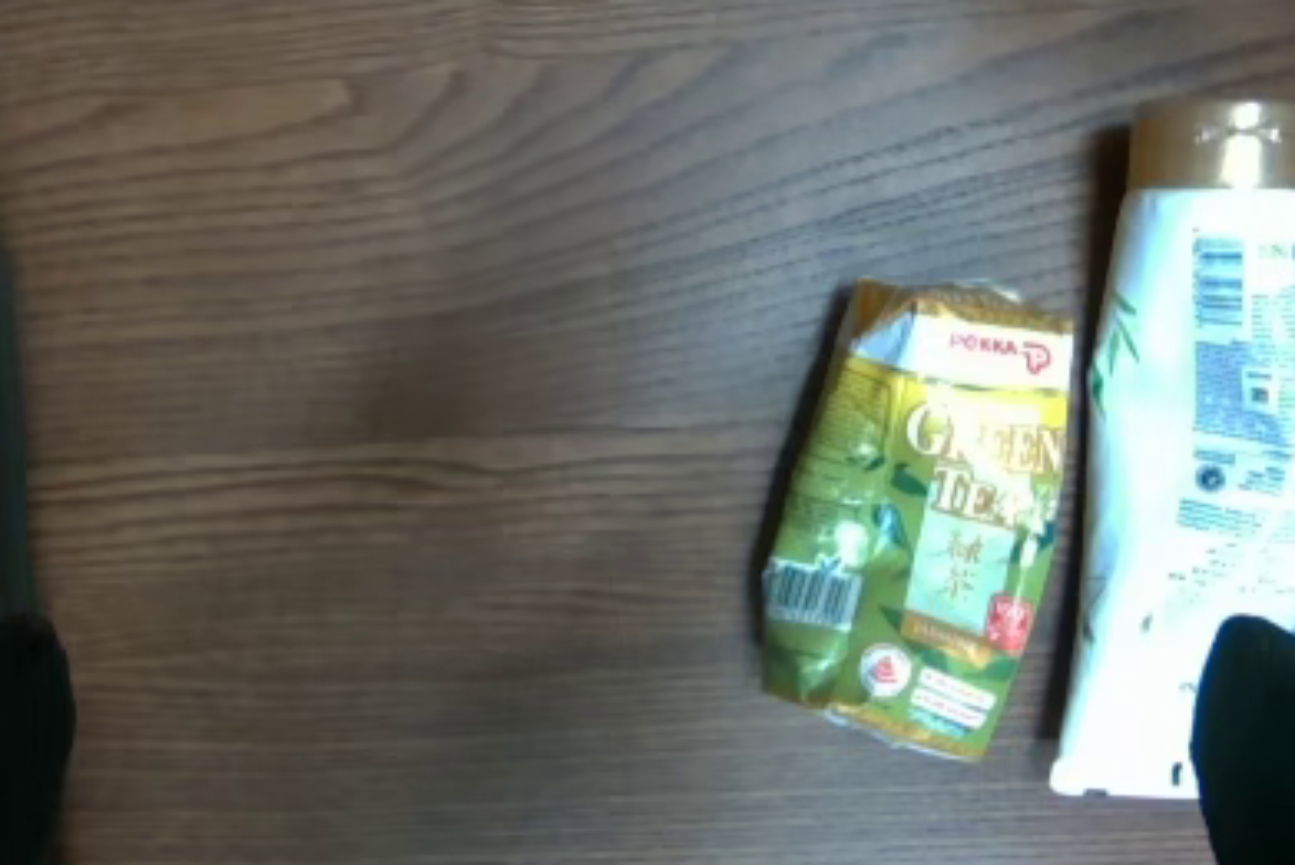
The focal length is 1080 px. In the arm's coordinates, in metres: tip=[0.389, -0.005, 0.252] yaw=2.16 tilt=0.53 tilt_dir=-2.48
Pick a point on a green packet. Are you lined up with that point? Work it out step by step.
Green packet: pixel (909, 568)
Where the gripper would land: (642, 459)
Offset right in the picture ~ 0.078 m
Offset up in the picture ~ -0.027 m
Picture right, in the arm's axes = (cos(yaw), sin(yaw)) = (cos(2.16), sin(2.16)) = (-0.556, 0.831)
Picture up, in the arm's axes = (-sin(yaw), cos(yaw)) = (-0.831, -0.556)
Move = offset right * picture right + offset up * picture up = 0.078 * (-0.556, 0.831) + (-0.027) * (-0.831, -0.556) = (-0.021, 0.080) m
Target = tip + move = (0.389, -0.005) + (-0.021, 0.080) = (0.368, 0.075) m
Length of the move = sqrt((-0.021)**2 + 0.080**2) = 0.083 m
Lined up (within 0.02 m)? 0.083 >= 0.02, so no
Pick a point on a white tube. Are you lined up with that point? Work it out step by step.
White tube: pixel (1200, 376)
Where the gripper would land: (642, 459)
Offset right in the picture ~ 0.162 m
Offset up in the picture ~ 0.029 m
Picture right, in the arm's axes = (cos(yaw), sin(yaw)) = (cos(2.16), sin(2.16)) = (-0.556, 0.831)
Picture up, in the arm's axes = (-sin(yaw), cos(yaw)) = (-0.831, -0.556)
Move = offset right * picture right + offset up * picture up = 0.162 * (-0.556, 0.831) + 0.029 * (-0.831, -0.556) = (-0.114, 0.118) m
Target = tip + move = (0.389, -0.005) + (-0.114, 0.118) = (0.275, 0.113) m
Length of the move = sqrt((-0.114)**2 + 0.118**2) = 0.164 m
Lined up (within 0.02 m)? 0.164 >= 0.02, so no
